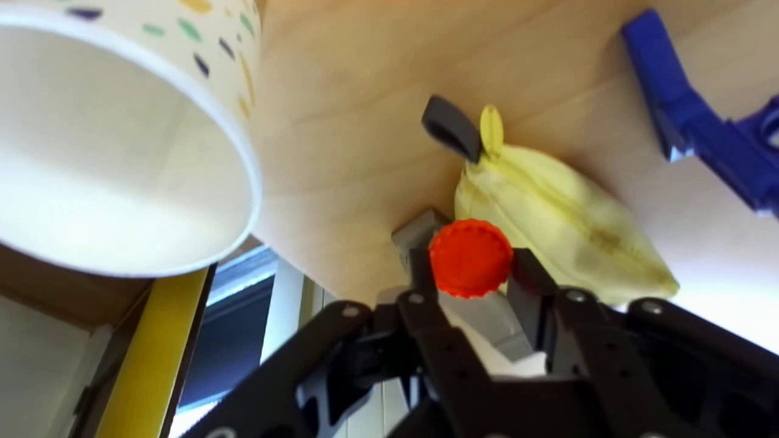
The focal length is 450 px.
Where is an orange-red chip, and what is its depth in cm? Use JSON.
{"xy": [469, 257], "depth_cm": 15.8}
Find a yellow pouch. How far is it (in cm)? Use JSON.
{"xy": [565, 224], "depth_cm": 26.0}
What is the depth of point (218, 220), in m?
0.159
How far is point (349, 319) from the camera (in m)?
0.116
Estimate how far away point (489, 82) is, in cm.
23.2
